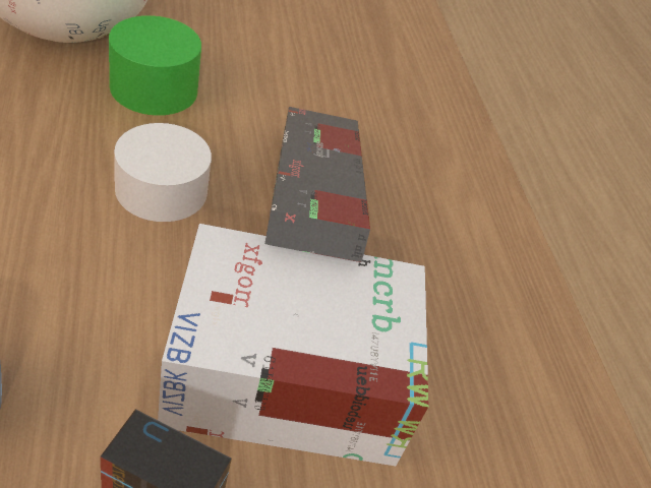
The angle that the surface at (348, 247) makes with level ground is 71 degrees.
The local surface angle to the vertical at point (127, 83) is 0 degrees.
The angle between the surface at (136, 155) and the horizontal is 0 degrees.
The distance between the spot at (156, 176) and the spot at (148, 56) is 0.095 m.
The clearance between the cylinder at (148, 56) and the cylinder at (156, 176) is 0.041 m.
